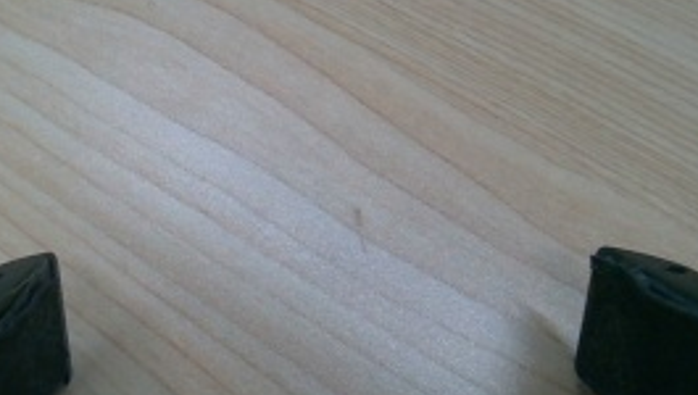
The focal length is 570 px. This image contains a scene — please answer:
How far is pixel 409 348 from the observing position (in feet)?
0.333

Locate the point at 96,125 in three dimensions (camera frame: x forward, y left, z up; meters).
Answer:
(0.118, 0.054, 0.016)

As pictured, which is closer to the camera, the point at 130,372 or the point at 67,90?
the point at 130,372

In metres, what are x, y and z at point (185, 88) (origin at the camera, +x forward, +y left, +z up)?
(0.126, 0.037, 0.024)

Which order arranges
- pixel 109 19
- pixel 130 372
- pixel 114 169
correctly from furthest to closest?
pixel 109 19 > pixel 114 169 > pixel 130 372

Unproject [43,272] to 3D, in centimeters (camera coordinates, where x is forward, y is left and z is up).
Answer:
(7.3, 4.2, -1.0)

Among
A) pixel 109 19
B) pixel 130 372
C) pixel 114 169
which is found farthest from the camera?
pixel 109 19

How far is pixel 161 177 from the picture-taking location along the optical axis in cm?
11.3

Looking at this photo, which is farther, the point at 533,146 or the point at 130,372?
the point at 533,146

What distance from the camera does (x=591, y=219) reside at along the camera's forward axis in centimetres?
12.1

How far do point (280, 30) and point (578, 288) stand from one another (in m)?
0.086

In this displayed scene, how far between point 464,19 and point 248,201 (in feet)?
0.241

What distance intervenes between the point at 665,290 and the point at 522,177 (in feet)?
0.162

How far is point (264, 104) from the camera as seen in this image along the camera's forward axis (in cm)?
12.6

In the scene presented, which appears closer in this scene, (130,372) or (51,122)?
(130,372)

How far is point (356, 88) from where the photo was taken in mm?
132

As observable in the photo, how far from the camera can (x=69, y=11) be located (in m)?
0.134

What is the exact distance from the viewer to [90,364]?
3.61 inches

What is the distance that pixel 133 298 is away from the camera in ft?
0.325

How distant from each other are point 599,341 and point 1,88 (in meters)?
0.126

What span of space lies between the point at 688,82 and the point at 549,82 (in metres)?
0.033

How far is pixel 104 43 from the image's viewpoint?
0.130 metres

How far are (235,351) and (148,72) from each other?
0.068 m
